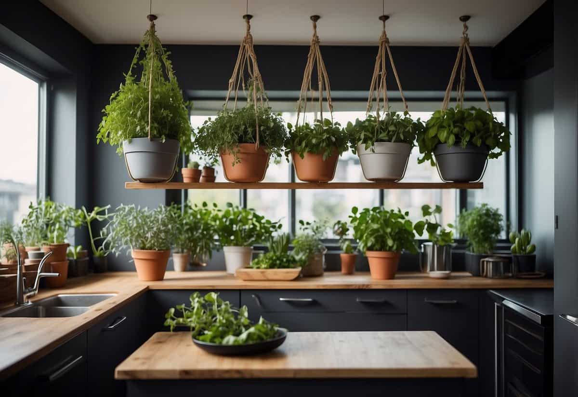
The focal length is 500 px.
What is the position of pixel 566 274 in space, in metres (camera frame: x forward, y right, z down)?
(2.62, 1.44, 0.39)

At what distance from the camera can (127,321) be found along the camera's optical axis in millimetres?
2990

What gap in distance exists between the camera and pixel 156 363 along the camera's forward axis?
5.95 ft

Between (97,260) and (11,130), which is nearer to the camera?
(11,130)

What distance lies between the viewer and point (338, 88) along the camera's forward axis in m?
4.11

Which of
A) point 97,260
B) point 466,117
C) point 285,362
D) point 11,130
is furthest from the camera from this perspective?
point 97,260

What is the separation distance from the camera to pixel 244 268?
145 inches

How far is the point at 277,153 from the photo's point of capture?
8.25 feet

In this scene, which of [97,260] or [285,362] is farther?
[97,260]

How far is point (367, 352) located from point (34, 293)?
6.37ft

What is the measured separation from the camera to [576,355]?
96.7 inches

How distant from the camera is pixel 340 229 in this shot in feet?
13.1

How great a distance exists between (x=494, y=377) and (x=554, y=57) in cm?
205

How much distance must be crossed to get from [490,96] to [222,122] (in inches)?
111

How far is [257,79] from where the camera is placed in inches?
102

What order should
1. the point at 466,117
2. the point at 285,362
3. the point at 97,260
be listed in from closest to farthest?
1. the point at 285,362
2. the point at 466,117
3. the point at 97,260

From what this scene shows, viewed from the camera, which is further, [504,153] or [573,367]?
[504,153]

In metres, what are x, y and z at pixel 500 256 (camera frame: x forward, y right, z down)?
(3.75, 1.57, 0.43)

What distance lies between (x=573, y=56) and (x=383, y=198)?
1.99m

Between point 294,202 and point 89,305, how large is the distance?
1.86 metres

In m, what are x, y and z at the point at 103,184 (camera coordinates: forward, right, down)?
(4.09, -1.50, -0.12)

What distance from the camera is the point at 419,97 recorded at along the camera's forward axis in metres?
4.32

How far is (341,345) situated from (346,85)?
101 inches
